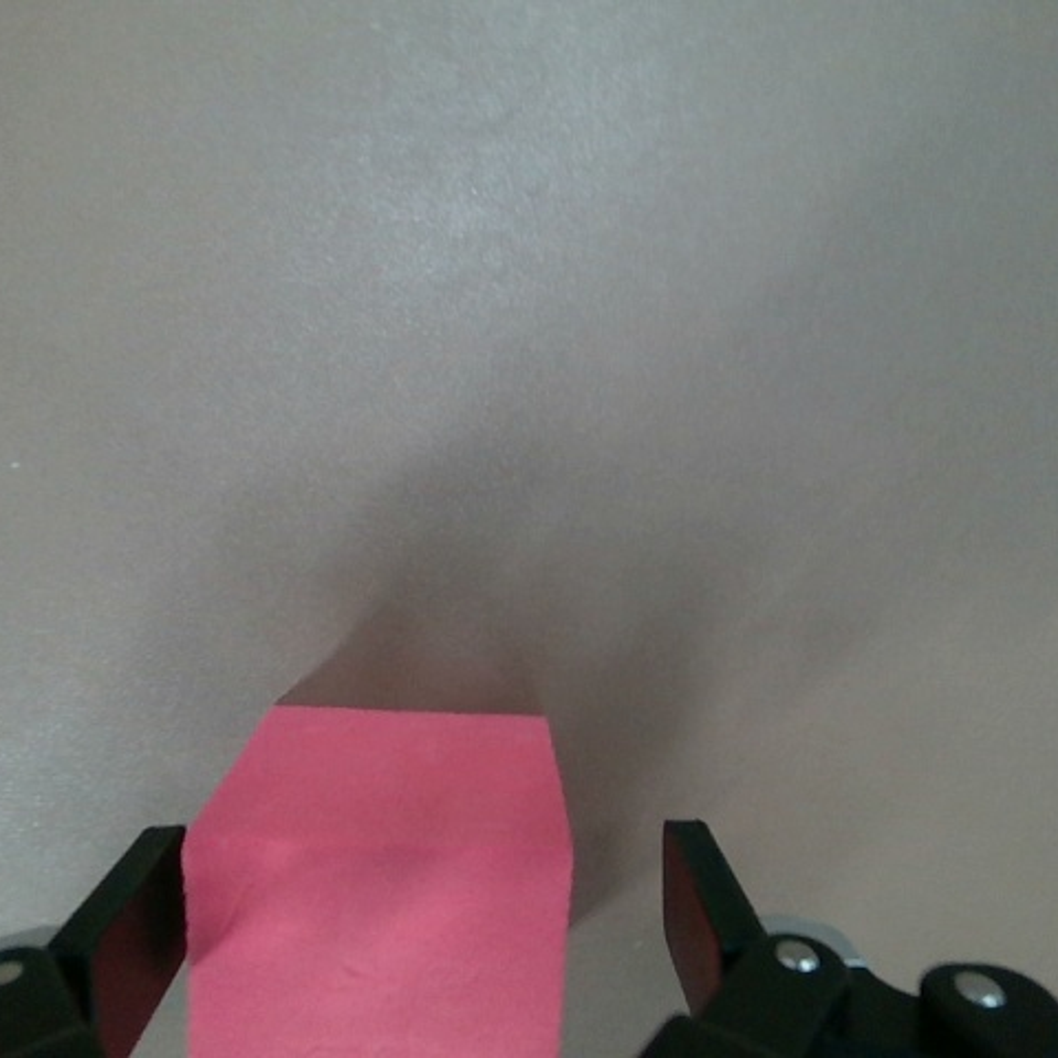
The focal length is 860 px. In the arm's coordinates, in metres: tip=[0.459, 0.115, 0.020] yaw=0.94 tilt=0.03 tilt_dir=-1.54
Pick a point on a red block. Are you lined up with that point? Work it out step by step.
Red block: at (380, 904)
Going straight down, the gripper lands at: (427, 843)
Offset right in the image ~ -0.005 m
Offset up in the image ~ 0.008 m (measured in the arm's xy plane; from this camera angle, the point appears below the landing spot)
Image right, in the arm's axes = (cos(yaw), sin(yaw)) = (cos(0.94), sin(0.94)) = (0.590, 0.808)
Image up, in the arm's axes = (-sin(yaw), cos(yaw)) = (-0.808, 0.590)
Move = offset right * image right + offset up * image up = -0.005 * (0.590, 0.808) + 0.008 * (-0.808, 0.590) = (-0.009, 0.001) m
New position = tip + move = (0.459, 0.115) + (-0.009, 0.001) = (0.450, 0.116) m
Length of the move = sqrt((-0.009)**2 + 0.001**2) = 0.009 m
Lined up (within 0.02 m)? 0.009 < 0.02, so yes
